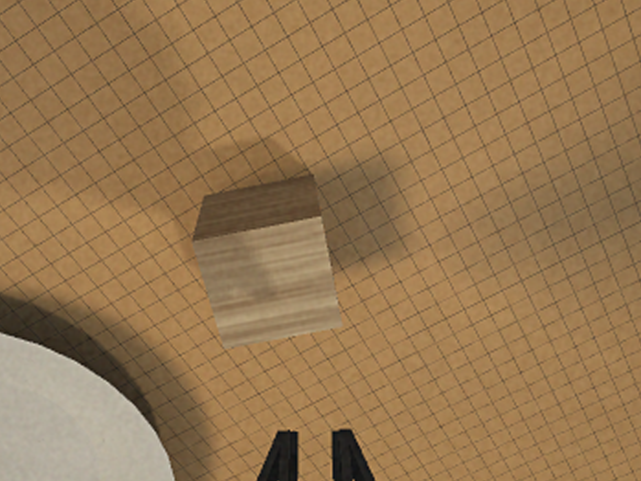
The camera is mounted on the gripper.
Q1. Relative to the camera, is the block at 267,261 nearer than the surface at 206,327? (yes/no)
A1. yes

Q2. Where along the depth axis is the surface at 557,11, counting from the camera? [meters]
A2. 0.221 m

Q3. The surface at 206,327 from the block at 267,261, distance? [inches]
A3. 2.7 in

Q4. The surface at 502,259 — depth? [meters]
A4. 0.258 m

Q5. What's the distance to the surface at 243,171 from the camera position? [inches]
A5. 9.3 in

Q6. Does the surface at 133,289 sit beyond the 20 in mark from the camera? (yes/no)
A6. no

